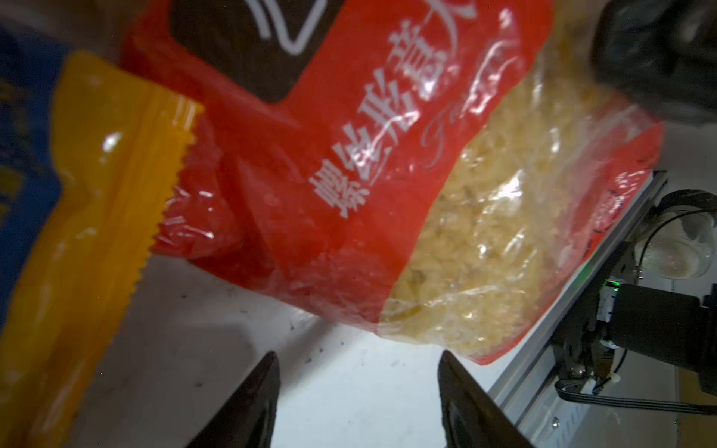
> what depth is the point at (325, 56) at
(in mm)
The depth is 52 mm.
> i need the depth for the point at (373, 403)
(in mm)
136 mm, roughly.
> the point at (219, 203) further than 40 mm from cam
Yes
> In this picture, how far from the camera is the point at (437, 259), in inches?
The camera is 3.2 in from the point at (437, 259).
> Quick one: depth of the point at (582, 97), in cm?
Roughly 7.7 cm from the viewpoint.
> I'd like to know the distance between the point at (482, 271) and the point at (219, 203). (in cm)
8.7 cm or so.
